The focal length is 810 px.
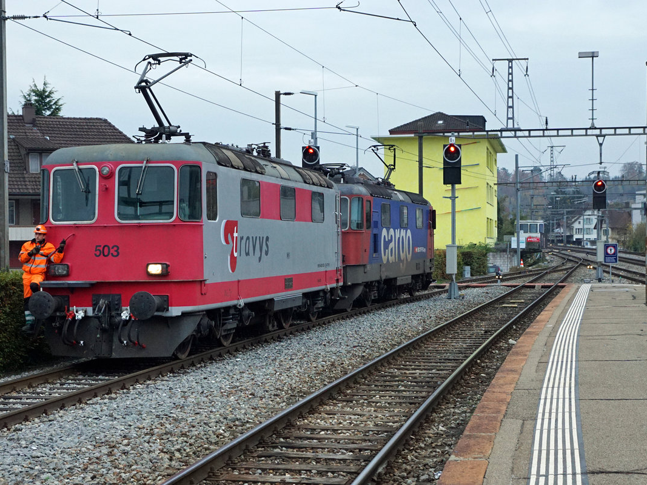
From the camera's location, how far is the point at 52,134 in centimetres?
4173

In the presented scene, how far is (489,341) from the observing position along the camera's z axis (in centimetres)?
1470

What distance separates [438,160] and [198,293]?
52.9 meters

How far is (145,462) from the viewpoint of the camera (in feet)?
22.2

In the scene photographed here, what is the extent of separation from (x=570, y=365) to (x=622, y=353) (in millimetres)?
1527

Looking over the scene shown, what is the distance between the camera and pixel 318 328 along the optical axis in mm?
17313

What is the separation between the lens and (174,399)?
9.31 meters

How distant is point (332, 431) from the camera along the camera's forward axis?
8.07 m

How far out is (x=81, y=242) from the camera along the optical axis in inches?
453

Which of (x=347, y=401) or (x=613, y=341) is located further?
(x=613, y=341)

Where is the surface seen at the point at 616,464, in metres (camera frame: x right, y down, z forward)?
(2.17, 1.64, 6.02)

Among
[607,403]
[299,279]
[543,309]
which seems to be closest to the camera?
[607,403]

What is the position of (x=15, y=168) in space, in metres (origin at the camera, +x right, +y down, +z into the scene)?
(-15.04, -3.60, 39.15)

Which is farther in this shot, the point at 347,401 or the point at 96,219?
the point at 96,219

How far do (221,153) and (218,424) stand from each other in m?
5.47

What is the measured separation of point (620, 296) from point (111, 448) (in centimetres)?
2115

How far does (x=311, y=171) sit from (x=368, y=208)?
11.1 ft

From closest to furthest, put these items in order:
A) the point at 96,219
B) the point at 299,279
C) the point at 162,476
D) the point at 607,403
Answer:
1. the point at 162,476
2. the point at 607,403
3. the point at 96,219
4. the point at 299,279

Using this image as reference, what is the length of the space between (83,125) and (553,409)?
38249 millimetres

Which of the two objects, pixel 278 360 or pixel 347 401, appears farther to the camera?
pixel 278 360

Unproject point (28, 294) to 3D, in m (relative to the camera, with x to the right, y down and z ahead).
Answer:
(-4.14, 0.73, 11.26)

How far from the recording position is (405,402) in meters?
9.51

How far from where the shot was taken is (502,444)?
682 cm
